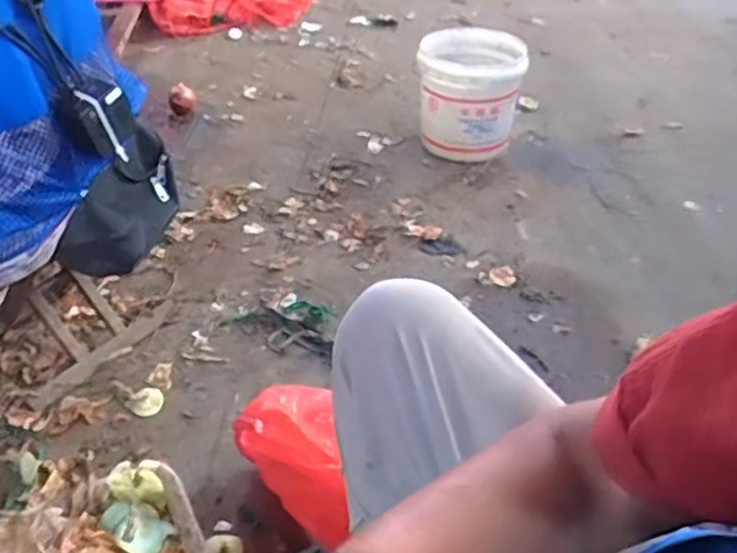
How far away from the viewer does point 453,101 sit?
1586 millimetres

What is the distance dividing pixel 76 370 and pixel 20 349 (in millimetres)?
115

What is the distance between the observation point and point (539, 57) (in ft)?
7.80

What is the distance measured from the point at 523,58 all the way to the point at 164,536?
1421 millimetres

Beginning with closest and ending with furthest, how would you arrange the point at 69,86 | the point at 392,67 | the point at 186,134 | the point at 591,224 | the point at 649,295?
1. the point at 69,86
2. the point at 649,295
3. the point at 591,224
4. the point at 186,134
5. the point at 392,67

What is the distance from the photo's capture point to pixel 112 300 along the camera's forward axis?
1230 millimetres

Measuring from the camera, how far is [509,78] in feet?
5.23

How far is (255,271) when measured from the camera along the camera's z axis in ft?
4.26

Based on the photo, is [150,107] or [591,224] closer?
[591,224]

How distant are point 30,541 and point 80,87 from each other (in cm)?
53.9

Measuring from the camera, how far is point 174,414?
103.7 centimetres

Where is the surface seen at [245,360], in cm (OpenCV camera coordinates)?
(-20.2, 13.9, 111.7)

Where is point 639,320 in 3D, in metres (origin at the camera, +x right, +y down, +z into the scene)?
(0.490, 0.079, 1.224)

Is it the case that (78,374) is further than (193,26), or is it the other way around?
(193,26)

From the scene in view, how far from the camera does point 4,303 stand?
3.919 feet

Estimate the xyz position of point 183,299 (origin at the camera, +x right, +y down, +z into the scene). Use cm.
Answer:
(-33.6, 4.1, 122.7)

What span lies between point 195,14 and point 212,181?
1113mm

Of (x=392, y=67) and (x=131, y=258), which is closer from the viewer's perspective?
(x=131, y=258)

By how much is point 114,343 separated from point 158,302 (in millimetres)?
120

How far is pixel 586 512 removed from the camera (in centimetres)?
35.7

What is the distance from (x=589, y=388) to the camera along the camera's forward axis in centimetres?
108.3

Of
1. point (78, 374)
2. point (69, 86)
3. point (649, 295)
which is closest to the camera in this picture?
point (69, 86)

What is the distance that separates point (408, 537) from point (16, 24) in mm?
719
